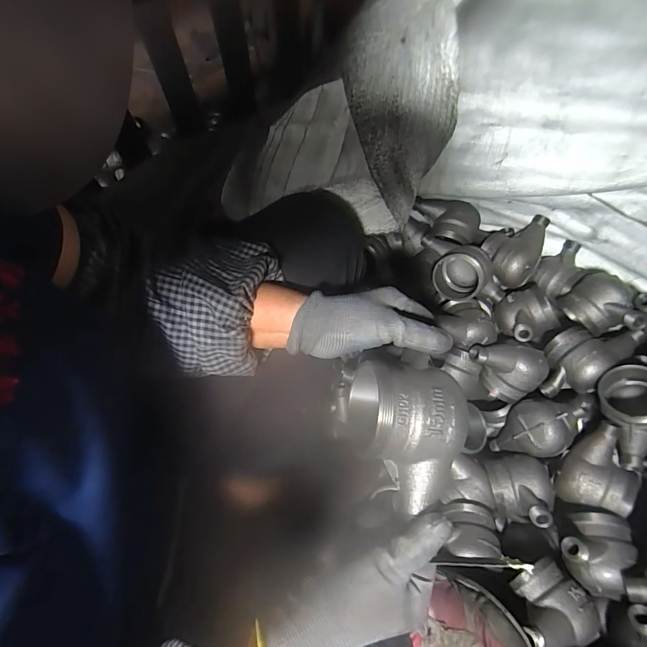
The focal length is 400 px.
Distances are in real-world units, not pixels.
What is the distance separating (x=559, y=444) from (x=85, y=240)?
62.0 cm

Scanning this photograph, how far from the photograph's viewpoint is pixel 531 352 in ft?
1.950

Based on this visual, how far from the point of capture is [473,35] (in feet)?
1.452

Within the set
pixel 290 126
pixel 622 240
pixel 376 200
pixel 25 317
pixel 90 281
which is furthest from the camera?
pixel 622 240

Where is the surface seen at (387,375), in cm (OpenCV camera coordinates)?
(4.8, 3.9, 30.6)

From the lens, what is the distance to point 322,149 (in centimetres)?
44.0

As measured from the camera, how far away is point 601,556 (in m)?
0.483

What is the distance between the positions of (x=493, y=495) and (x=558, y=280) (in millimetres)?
350

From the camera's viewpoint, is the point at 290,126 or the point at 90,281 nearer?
the point at 90,281

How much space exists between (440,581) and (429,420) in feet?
0.912

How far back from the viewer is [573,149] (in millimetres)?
469

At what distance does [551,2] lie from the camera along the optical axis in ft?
1.275

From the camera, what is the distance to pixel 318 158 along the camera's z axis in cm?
44.5

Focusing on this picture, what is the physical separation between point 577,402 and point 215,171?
1.820ft

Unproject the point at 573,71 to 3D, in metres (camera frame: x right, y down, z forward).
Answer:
(0.273, -0.277, 0.435)

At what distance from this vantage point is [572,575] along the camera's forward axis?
496 mm

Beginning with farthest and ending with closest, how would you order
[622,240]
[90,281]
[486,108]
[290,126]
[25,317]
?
1. [622,240]
2. [486,108]
3. [290,126]
4. [90,281]
5. [25,317]

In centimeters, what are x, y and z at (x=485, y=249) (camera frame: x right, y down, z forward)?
(26.4, -12.3, 65.8)

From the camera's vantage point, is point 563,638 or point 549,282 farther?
point 549,282

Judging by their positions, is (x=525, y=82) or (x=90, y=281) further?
(x=525, y=82)

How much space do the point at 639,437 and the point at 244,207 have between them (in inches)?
22.43

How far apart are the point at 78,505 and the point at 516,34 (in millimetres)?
571

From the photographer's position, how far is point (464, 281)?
694 millimetres
